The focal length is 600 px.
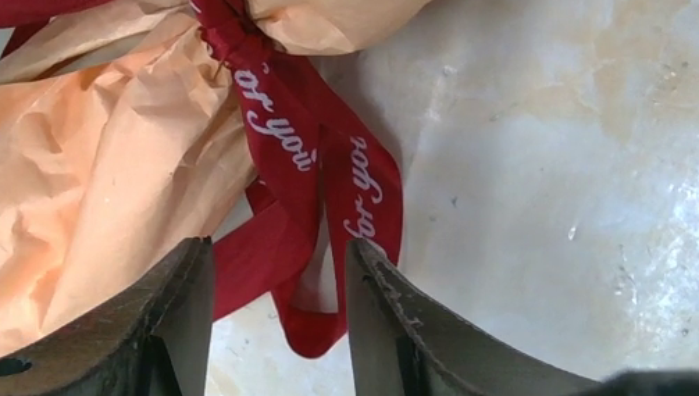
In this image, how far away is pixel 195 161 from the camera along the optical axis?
160mm

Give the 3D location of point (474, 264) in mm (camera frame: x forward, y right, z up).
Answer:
(195, 39, -21)

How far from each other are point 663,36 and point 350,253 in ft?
0.35

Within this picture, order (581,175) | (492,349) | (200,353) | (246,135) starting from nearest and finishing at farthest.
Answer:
(492,349) → (200,353) → (246,135) → (581,175)

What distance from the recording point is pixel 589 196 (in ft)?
0.60

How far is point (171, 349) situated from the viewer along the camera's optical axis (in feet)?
0.29

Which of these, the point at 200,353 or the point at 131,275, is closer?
the point at 200,353

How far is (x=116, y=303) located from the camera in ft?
0.32

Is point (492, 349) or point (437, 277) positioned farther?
point (437, 277)

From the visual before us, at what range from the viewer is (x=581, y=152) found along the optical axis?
0.591 ft

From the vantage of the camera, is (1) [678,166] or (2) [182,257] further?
(1) [678,166]

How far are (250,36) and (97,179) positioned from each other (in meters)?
0.06

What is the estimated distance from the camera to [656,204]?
177 mm

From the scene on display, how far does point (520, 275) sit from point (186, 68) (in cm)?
11.7

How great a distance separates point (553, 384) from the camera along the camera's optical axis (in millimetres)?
67

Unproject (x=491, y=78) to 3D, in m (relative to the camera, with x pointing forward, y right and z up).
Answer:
(0.184, 0.042, 0.036)

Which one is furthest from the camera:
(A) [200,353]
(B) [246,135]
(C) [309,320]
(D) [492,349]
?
(C) [309,320]

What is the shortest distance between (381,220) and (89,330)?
0.364 feet

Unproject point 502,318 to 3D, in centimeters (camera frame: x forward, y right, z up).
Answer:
(19.6, 4.7, -3.8)

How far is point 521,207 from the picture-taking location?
0.617 feet

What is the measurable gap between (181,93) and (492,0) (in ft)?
0.31

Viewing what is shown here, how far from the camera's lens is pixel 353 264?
129 mm

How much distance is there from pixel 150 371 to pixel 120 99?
0.316 feet
